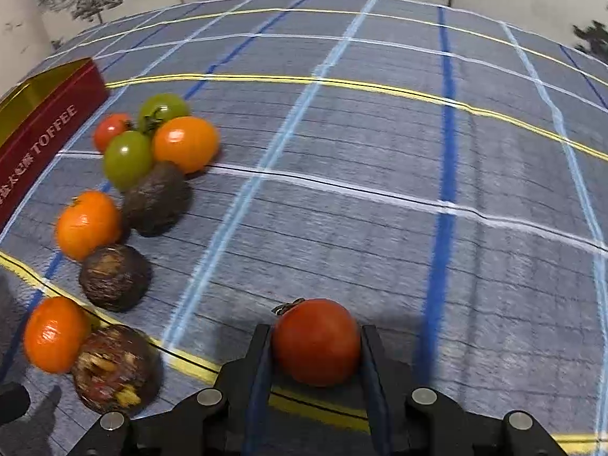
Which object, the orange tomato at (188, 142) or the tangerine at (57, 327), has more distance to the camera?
The orange tomato
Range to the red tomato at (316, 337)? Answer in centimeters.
Approximately 10.3 centimeters
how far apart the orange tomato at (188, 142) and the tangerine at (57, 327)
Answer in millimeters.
Approximately 117 millimeters
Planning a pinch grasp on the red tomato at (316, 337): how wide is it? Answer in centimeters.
Approximately 3.0 centimeters
